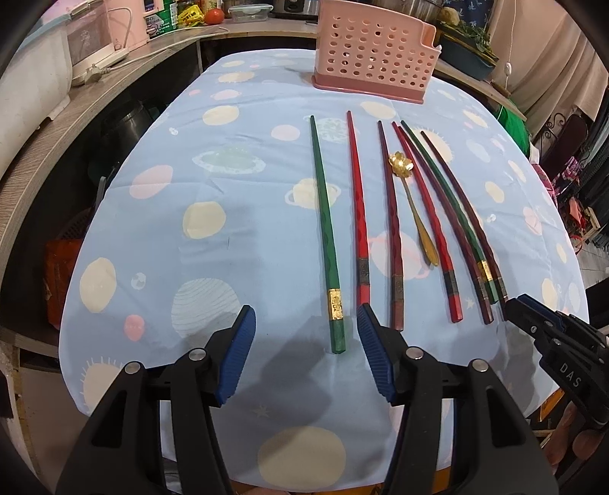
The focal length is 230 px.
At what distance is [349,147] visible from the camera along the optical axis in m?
0.219

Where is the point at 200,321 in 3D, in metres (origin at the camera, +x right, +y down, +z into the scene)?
(-0.066, 0.047, 0.131)

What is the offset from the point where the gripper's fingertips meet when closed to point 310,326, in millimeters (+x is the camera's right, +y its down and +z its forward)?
(3, 14, 6)

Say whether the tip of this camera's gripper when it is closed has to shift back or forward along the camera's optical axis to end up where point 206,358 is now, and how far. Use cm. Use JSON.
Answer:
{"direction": "back", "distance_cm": 5.9}

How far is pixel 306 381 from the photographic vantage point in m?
0.120

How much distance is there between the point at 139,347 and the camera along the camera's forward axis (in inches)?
4.59

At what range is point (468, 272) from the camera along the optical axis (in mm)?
161

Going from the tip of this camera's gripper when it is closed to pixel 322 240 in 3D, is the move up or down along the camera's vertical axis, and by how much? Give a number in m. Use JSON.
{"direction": "up", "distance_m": 0.039}

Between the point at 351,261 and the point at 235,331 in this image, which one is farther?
the point at 351,261

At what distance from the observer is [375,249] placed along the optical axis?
0.165m

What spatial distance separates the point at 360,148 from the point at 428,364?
0.683ft

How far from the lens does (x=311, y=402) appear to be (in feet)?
0.375

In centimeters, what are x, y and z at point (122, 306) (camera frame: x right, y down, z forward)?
(-13.3, 4.3, 12.8)

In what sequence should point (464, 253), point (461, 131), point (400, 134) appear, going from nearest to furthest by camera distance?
point (464, 253) < point (400, 134) < point (461, 131)

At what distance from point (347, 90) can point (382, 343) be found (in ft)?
1.103

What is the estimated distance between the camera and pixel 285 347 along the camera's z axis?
5.10 inches

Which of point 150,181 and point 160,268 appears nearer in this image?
point 160,268

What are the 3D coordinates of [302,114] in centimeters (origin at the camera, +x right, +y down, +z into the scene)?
(-0.3, -15.5, 24.3)

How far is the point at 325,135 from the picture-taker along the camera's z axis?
0.737 feet

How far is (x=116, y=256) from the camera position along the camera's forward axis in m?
0.145

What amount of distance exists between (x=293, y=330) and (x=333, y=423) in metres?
0.064

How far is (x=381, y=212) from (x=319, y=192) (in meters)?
0.053

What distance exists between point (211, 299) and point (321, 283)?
0.236 ft

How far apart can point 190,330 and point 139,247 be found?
0.081 meters

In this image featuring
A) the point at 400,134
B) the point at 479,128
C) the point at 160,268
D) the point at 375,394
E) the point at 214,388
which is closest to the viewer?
the point at 214,388

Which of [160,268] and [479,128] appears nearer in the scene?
[160,268]

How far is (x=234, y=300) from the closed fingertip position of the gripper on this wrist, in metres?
0.045
